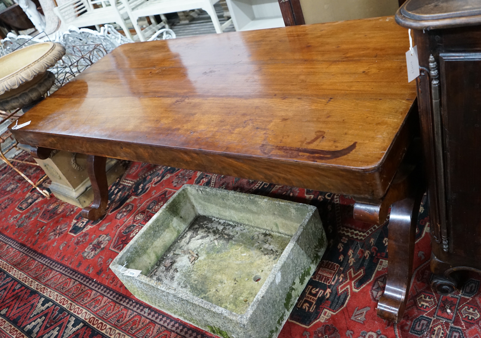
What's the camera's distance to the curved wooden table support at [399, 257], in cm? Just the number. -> 220.2
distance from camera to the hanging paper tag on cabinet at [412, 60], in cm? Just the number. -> 172.2
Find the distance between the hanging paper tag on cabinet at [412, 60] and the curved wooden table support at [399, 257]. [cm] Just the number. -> 84.3
